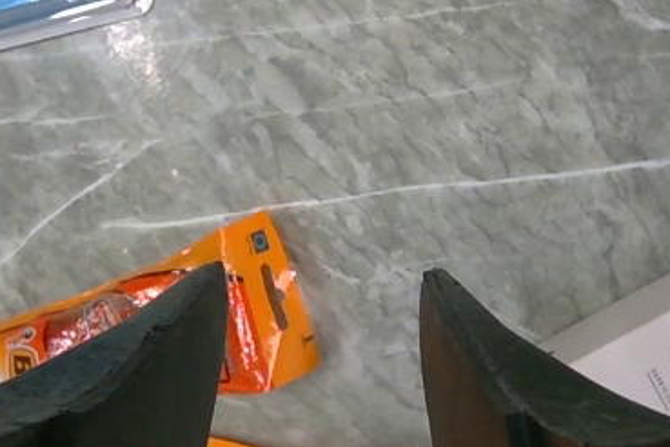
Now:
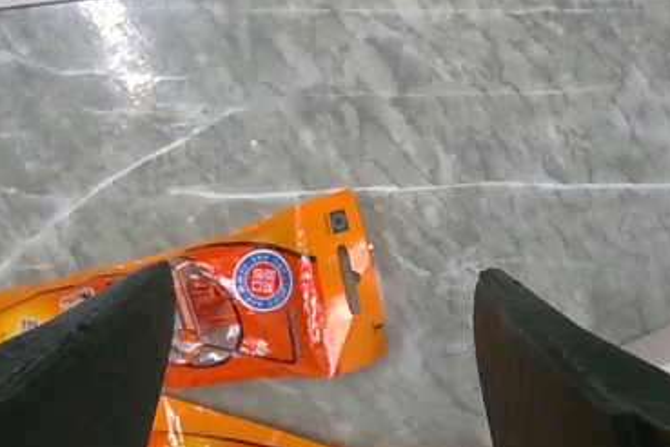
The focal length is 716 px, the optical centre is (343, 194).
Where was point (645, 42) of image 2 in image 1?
[547, 32]
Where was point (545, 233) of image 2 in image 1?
[468, 231]
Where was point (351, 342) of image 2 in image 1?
[283, 356]
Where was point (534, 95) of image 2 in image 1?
[441, 96]
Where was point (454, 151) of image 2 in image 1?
[369, 160]
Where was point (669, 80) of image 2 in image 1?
[576, 67]
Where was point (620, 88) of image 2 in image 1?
[527, 80]
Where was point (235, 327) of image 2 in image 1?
hidden
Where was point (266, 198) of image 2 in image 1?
[193, 224]
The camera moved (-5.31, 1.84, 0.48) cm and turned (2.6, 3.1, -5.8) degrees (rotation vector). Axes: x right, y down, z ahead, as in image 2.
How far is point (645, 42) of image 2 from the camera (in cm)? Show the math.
Same point in image 1: (547, 32)
Lens distortion: small
Corrected for the turn = (547, 32) rotated by (-2.6, -3.1, 5.8) degrees = (518, 87)
Shift in x = 518 − 645 = -127 px
Pixels from centre = 518 − 343 = 175 px
Depth = (focal length × move right − pixels from centre × move ahead) ÷ shift = (716 × (-5.31) − 175 × 0.48) ÷ (-127) = (-3801.96 − 84) ÷ (-127) = -3885.96 ÷ (-127) = 30.6 cm
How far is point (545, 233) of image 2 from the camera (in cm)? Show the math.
Same point in image 1: (468, 231)
Lens distortion: small
Corrected for the turn = (468, 231) rotated by (-2.6, -3.1, 5.8) degrees = (423, 274)
Shift in x = 423 − 545 = -122 px
Pixels from centre = 423 − 343 = 80 px
Depth = (focal length × move right − pixels from centre × move ahead) ÷ shift = (716 × (-5.31) − 80 × 0.48) ÷ (-122) = (-3801.96 − 38.4) ÷ (-122) = -3840.36 ÷ (-122) = 31.5 cm
